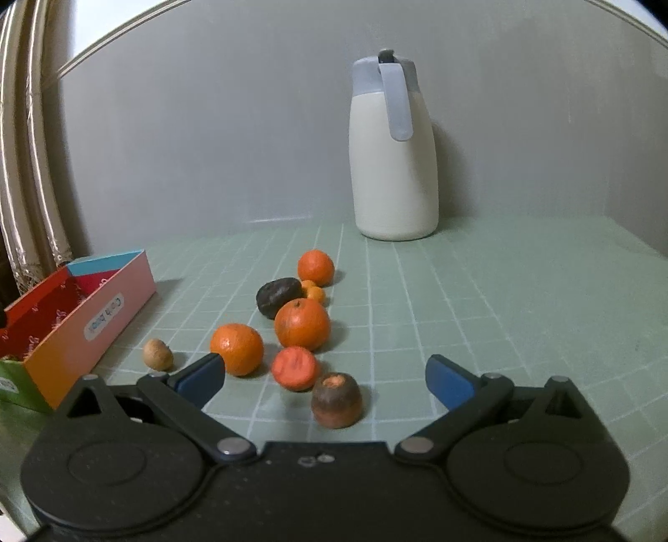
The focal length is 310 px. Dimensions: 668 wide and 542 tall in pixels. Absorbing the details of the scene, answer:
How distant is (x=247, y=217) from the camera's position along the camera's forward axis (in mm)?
593

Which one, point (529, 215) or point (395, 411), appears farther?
point (529, 215)

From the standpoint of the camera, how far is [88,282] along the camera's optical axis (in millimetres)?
373

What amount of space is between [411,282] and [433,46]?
43.5 centimetres

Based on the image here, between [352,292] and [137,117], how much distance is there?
614 mm

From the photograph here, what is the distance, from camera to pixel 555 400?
0.070 m

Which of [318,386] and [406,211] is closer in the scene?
[318,386]

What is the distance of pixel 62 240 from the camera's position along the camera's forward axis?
61.4 centimetres

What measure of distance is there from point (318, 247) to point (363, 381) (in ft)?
0.920

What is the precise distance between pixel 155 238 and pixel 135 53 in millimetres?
455

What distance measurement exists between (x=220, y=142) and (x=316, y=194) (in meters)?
0.217

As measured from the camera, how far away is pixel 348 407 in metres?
0.164

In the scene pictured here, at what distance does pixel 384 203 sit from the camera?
417 millimetres

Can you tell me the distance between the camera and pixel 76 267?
0.362 metres

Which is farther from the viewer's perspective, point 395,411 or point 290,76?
point 290,76

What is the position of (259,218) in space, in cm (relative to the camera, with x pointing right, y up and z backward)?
(-13.0, 12.6, -59.0)

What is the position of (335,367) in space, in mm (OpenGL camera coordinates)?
(7, -62, -221)

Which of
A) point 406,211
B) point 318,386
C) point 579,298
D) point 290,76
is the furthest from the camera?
point 290,76

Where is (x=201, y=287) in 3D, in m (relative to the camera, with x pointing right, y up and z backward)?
(-0.160, -0.006, -0.376)

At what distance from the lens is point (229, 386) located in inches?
8.34

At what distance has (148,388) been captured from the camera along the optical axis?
7.7 centimetres

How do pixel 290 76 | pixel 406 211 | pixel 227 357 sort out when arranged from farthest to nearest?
pixel 290 76
pixel 406 211
pixel 227 357

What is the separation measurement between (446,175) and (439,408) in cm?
45.6
